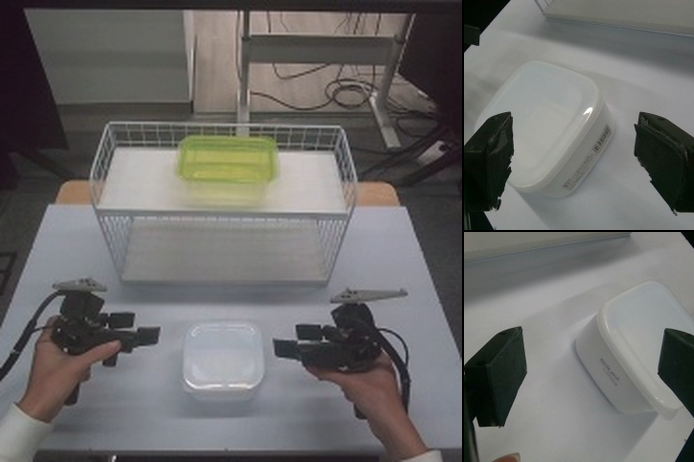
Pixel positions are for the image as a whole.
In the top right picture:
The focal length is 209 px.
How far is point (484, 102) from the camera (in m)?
0.358
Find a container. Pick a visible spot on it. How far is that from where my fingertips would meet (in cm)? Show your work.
Where the fingertips would meet: at (572, 130), depth ~ 11.2 cm
Container: at (550, 119), depth ~ 18.0 cm
Forward = object depth - fingertip depth = 18.0 - 11.2 = 6.8 cm
Right of the fingertips ~ -1.4 cm
Down from the fingertips ~ -0.5 cm
Straight-line distance = sqrt(forward**2 + right**2 + down**2) = sqrt(6.8**2 + (-1.4)**2 + (-0.5)**2) = 7.0 cm
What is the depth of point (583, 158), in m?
0.182
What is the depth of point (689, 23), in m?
0.215
